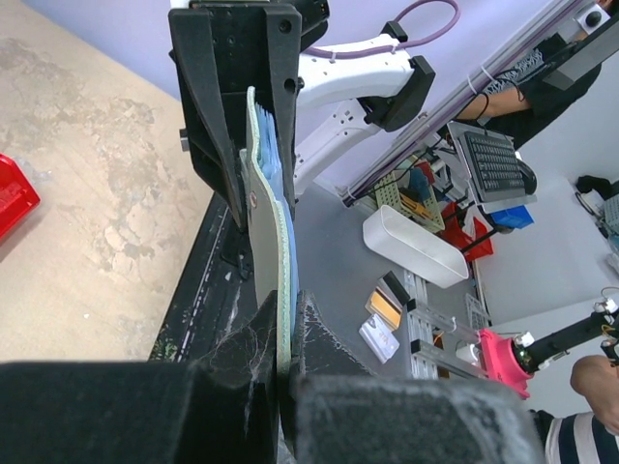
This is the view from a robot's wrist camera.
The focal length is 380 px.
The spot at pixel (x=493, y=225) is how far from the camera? 2.23 m
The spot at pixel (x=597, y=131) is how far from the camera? 2.59 m
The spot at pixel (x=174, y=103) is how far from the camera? 0.83 m
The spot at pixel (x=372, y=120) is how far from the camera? 0.55 m
